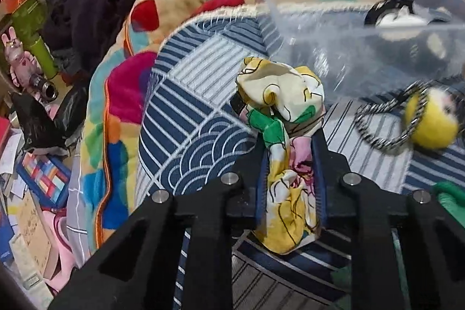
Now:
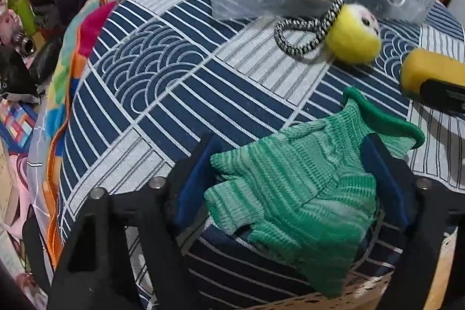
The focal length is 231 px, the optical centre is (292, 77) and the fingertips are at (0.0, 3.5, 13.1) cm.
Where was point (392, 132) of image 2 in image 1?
out of view
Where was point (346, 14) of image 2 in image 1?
[433, 107]
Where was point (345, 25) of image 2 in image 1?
[433, 119]
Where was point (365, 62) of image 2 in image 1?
[445, 145]
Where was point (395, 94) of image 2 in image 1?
out of view
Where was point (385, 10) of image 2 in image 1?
[445, 70]
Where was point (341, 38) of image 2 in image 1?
[427, 131]
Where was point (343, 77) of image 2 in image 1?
[424, 163]
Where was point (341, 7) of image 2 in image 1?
[427, 100]
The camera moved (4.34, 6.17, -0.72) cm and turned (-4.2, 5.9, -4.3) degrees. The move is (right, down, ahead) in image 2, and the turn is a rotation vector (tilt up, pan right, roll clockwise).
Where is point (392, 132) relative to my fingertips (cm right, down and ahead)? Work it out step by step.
Same point in image 1: out of view, so can't triangulate
Estimated depth ≈ 11.9 cm
Right of the camera ≈ 5.7 cm
Down from the camera ≈ 3.1 cm
From the fingertips = (right, down, depth) - fingertips = (5.7, 3.1, 11.9) - (0.0, 3.5, 13.1) = (5.7, -0.4, -1.2) cm
Would closing now pinch that exact spot? no
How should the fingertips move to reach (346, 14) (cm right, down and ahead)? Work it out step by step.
Same point in image 1: (433, 107)
Lens distortion: too large to triangulate
Estimated depth ≈ 15.6 cm
Right of the camera ≈ 3.9 cm
Down from the camera ≈ -4.4 cm
From the fingertips = (right, down, depth) - fingertips = (3.9, -4.4, 15.6) - (0.0, 3.5, 13.1) = (3.9, -7.9, 2.5) cm
Would closing now pinch that exact spot? no
